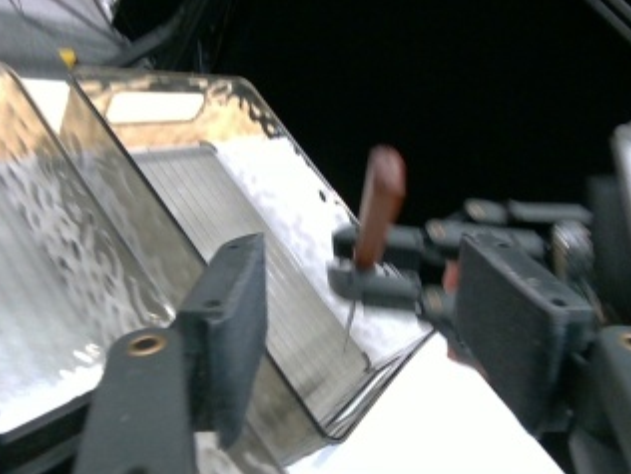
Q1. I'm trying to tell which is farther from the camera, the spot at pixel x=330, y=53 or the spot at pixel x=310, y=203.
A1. spot at pixel x=330, y=53

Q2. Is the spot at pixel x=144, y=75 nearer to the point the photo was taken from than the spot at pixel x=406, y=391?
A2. yes

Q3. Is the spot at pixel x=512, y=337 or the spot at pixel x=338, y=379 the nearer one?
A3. spot at pixel x=512, y=337

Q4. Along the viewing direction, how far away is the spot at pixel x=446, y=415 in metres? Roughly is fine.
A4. 0.39

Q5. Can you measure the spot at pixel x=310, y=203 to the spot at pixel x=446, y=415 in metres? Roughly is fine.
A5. 0.23

